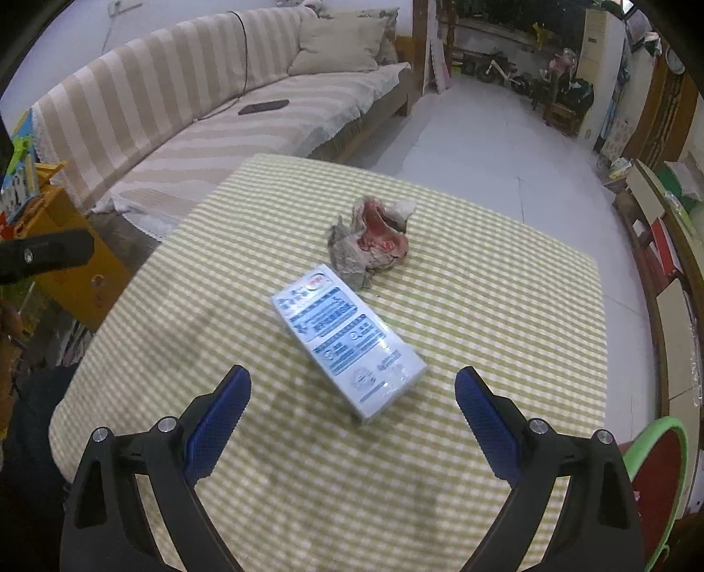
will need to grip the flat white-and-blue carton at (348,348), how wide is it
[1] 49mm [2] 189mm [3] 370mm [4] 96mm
1
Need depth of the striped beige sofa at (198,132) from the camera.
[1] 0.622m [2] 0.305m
1
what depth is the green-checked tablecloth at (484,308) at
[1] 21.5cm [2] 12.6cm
1
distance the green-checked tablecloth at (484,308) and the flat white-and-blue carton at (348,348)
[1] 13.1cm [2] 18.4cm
1
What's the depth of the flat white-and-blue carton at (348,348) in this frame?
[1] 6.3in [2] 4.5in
1
